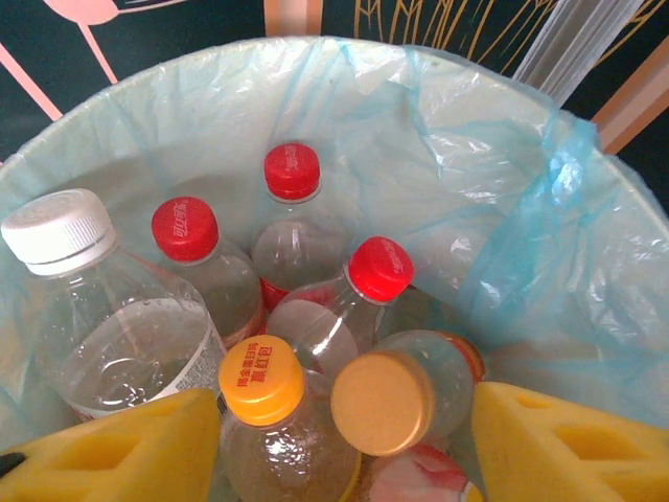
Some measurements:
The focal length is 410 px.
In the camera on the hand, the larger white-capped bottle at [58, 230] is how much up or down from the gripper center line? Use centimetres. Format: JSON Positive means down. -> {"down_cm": -2}
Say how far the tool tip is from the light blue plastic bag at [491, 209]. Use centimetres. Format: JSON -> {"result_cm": 16}
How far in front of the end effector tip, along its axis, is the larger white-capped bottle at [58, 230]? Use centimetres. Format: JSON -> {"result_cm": 6}
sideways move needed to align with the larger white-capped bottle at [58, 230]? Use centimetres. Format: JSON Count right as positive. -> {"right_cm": -10}
